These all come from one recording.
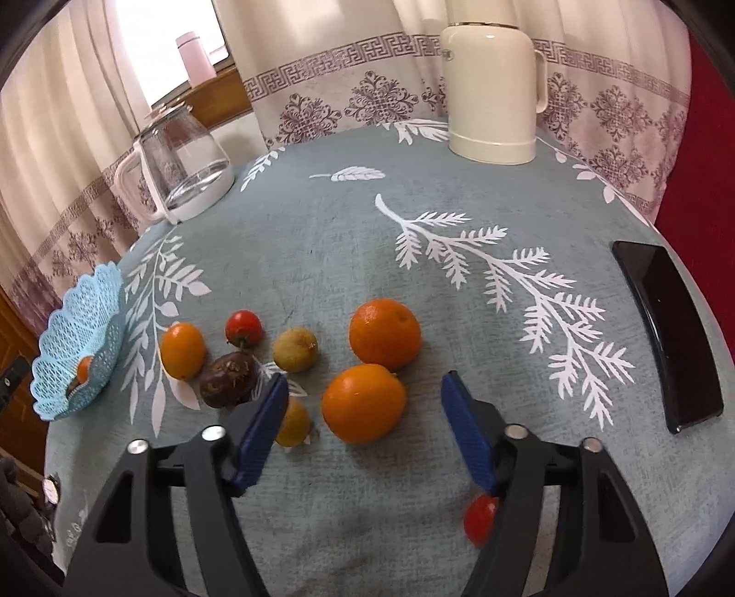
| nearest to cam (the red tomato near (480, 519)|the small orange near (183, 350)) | red tomato |
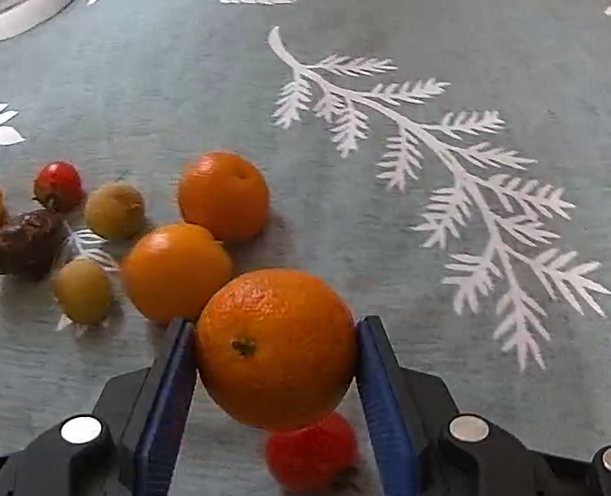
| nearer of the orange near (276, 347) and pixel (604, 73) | orange near (276, 347) |
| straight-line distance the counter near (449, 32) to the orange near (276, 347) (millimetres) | 275 |
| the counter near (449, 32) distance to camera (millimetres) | 308 |
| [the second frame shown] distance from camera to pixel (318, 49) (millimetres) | 309 |
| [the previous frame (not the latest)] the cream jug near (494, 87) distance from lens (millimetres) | 223 |
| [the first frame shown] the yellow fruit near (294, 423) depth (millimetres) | 132 |
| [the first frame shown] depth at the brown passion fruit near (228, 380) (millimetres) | 146 |
